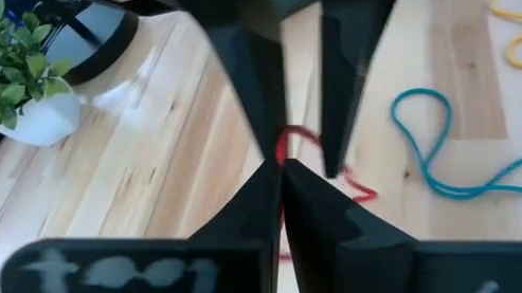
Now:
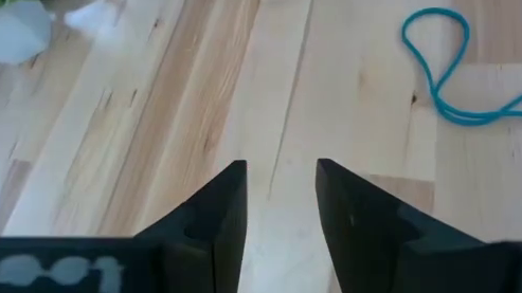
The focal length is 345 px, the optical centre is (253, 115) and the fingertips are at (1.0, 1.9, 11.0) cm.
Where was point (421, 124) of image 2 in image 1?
[414, 199]
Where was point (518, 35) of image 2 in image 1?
[496, 112]
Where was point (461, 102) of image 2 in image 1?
[449, 177]
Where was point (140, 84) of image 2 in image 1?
[158, 163]
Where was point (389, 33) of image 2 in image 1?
[380, 112]
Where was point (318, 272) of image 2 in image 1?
out of view
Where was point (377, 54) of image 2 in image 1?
[370, 132]
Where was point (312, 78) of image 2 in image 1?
[313, 156]
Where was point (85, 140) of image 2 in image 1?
[108, 217]
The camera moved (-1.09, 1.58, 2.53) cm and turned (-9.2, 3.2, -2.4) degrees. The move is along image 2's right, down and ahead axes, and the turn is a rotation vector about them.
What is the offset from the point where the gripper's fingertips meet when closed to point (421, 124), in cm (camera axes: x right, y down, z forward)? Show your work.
Same point in image 1: (414, 199)
Lens distortion: small
Without the rotation = (414, 199) rotated by (9.2, -3.2, 2.4) degrees = (385, 147)
Parallax in x = 385 − 421 = -36 px
Pixels from centre = 385 − 253 = 132 px
Depth = (focal length × move right − pixels from centre × move ahead) ÷ parallax = (345 × (-1.09) − 132 × 2.53) ÷ (-36) = (-376.05 − 333.96) ÷ (-36) = -710.01 ÷ (-36) = 19.7 cm
Right of the camera = (x − centre x) × depth ÷ focal length = (421 − 253) × 19.7 ÷ 345 = 9.6 cm
Down from the camera = (y − centre y) × depth ÷ focal length = (124 − 115) × 19.7 ÷ 345 = 0.5 cm
From the fingertips = (right, down, depth) − fingertips = (9.6, 0.5, 19.7) − (1.0, 1.9, 11.0) = (8.6, -1.4, 8.7) cm
Would the fingertips close on that exact spot? no
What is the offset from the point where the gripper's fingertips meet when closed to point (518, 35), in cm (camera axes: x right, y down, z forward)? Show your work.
Same point in image 1: (496, 112)
Lens distortion: small
Without the rotation = (496, 112) rotated by (9.2, -3.2, 2.4) degrees = (472, 67)
Parallax in x = 472 − 518 = -46 px
Pixels from centre = 472 − 253 = 219 px
Depth = (focal length × move right − pixels from centre × move ahead) ÷ parallax = (345 × (-1.09) − 219 × 2.53) ÷ (-46) = (-376.05 − 554.07) ÷ (-46) = -930.12 ÷ (-46) = 20.2 cm
Right of the camera ≈ 15.8 cm
Down from the camera ≈ -4.8 cm
From the fingertips = (right, down, depth) − fingertips = (15.8, -4.8, 20.2) − (1.0, 1.9, 11.0) = (14.8, -6.7, 9.2) cm
Would the fingertips close on that exact spot? no
